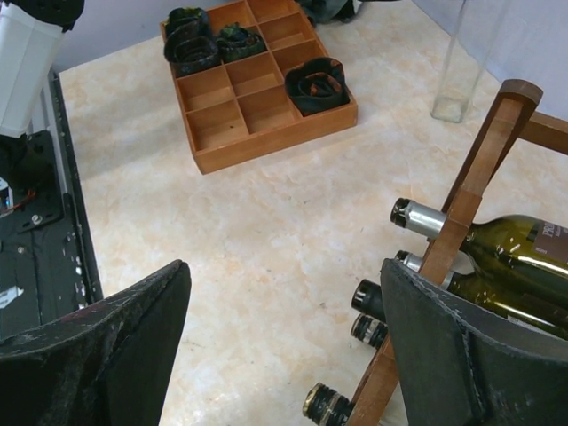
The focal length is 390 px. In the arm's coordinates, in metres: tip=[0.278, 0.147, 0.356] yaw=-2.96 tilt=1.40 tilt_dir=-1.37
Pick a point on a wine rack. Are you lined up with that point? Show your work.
Wine rack: pixel (486, 151)
Where the gripper would land, going straight down: (307, 381)
Error right in the image: about 0.141 m
Error up in the image: about 0.128 m
Image right, in the arm's axes = (cos(yaw), sin(yaw)) = (cos(-2.96), sin(-2.96)) = (-0.984, -0.181)
Image up, in the arm's axes = (-sin(yaw), cos(yaw)) = (0.181, -0.984)
Move = error right * image right + error up * image up = 0.141 * (-0.984, -0.181) + 0.128 * (0.181, -0.984) = (-0.116, -0.151) m
Goal = tip + move = (0.278, 0.147) + (-0.116, -0.151) = (0.162, -0.004) m
Distance to move = sqrt((-0.116)^2 + (-0.151)^2) = 0.190 m
Lined up (within 0.02 m)? 0.190 >= 0.02, so no
